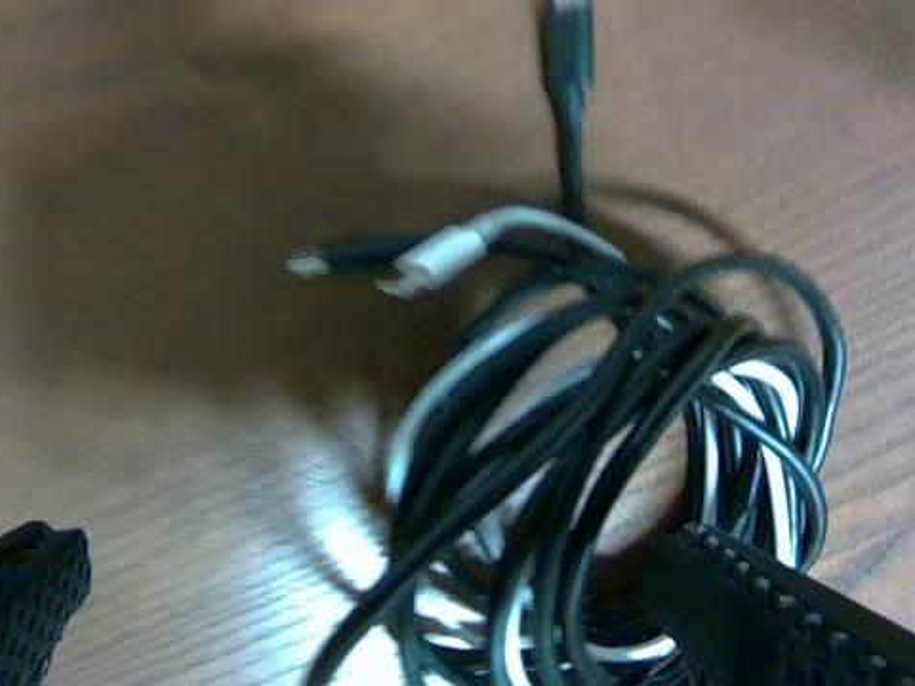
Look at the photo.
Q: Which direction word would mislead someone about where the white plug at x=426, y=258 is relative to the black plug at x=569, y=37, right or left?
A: Right
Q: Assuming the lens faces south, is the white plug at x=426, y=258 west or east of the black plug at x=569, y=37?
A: East
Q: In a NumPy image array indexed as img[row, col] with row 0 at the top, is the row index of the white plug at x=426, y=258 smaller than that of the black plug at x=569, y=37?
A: No
